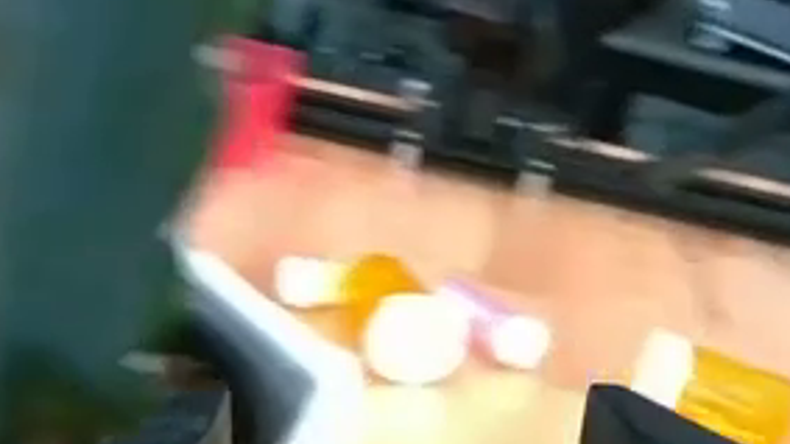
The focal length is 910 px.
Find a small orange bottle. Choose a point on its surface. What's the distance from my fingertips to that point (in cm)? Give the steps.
Where the fingertips would meet: at (409, 436), depth ~ 11.0 cm
Small orange bottle: at (408, 328), depth ~ 44.6 cm
Ahead = object depth - fingertip depth = 44.6 - 11.0 = 33.6 cm
Right of the fingertips ~ 3.1 cm
Down from the fingertips ~ 0.5 cm
Total distance = sqrt(ahead**2 + right**2 + down**2) = sqrt(33.6**2 + 3.1**2 + 0.5**2) = 33.7 cm
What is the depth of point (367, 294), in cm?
48.7
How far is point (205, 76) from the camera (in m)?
0.128
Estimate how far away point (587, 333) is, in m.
0.541
